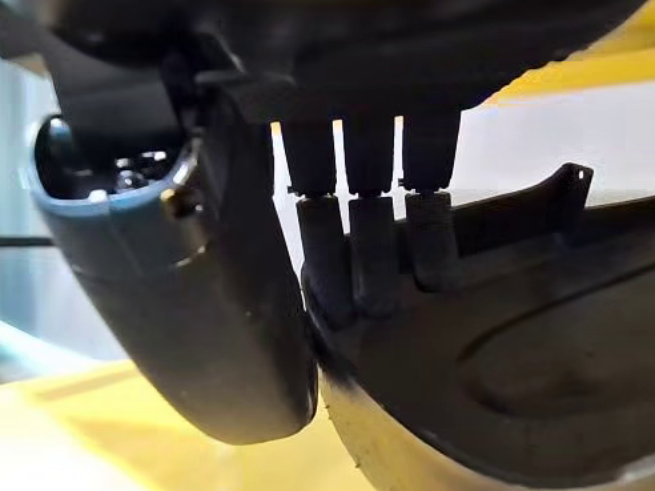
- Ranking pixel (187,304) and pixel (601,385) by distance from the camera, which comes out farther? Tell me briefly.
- The more distant is pixel (601,385).
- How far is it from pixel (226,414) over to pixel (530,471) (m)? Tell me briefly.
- Close to 0.058 metres.
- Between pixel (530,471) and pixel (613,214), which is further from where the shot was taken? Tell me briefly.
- Pixel (613,214), I'd say.
